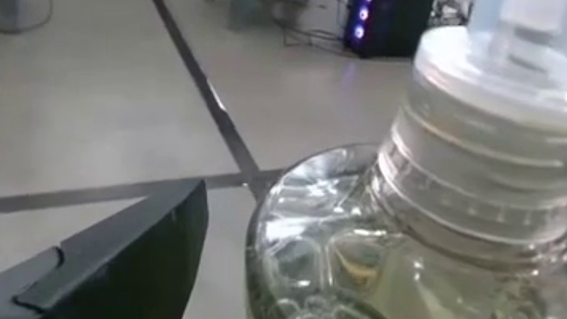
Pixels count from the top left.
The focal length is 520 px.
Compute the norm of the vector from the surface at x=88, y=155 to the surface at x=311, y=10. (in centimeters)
That's roughly 228.9 centimeters.
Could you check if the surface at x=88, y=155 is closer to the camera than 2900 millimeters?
Yes.
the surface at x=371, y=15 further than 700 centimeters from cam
No.
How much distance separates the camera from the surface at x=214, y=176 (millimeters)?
Maybe 1837 millimeters.
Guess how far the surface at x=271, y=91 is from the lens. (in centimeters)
247.8 centimeters, roughly.
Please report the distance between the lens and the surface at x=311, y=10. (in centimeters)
It's about 367.9 centimeters away.
